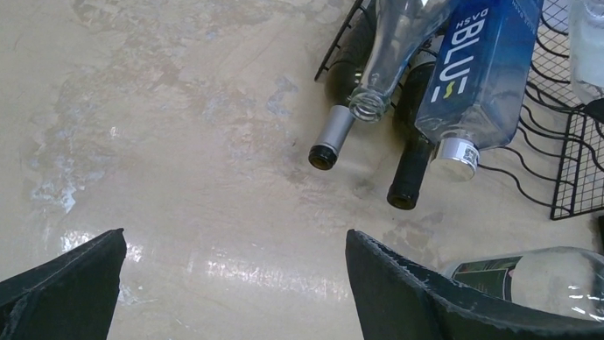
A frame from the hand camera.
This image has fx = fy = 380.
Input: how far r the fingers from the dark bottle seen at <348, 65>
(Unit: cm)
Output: 32.8
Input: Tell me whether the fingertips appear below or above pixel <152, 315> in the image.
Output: above
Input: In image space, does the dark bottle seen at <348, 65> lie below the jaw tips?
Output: no
